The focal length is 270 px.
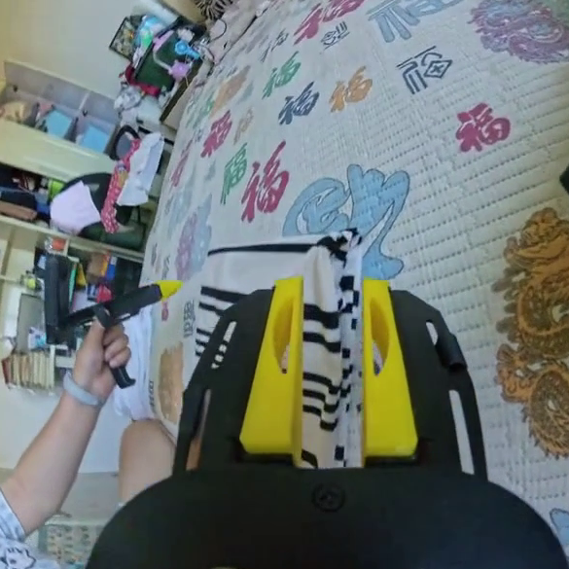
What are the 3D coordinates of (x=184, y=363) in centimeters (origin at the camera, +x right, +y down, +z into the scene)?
(-21.6, 16.3, 55.1)

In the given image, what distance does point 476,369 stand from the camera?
6.14 inches

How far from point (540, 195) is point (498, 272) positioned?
2.76 inches

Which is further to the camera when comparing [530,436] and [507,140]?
[507,140]

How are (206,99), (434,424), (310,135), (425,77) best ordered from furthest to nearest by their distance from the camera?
(206,99)
(310,135)
(425,77)
(434,424)

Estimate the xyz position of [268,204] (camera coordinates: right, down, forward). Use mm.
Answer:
(-25, -117, 394)

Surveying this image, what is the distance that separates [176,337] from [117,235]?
94.83 inches

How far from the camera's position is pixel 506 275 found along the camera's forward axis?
15.0cm

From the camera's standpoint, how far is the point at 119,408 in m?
0.80

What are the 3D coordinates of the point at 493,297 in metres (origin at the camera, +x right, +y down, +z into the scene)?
(0.147, 0.009, 0.155)

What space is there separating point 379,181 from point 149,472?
755mm

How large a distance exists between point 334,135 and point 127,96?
2421 millimetres

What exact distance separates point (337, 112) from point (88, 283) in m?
3.01

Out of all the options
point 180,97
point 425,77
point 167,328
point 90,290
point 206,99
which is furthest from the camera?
point 90,290

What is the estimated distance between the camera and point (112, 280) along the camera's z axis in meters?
2.44

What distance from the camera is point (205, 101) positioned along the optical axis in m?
0.98

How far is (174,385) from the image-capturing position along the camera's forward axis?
0.58m

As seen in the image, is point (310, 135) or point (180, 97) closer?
point (310, 135)

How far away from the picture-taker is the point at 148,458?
0.56m

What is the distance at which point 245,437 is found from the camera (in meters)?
0.06

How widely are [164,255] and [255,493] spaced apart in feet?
2.73

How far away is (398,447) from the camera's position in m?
0.05

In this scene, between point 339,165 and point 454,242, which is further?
point 339,165
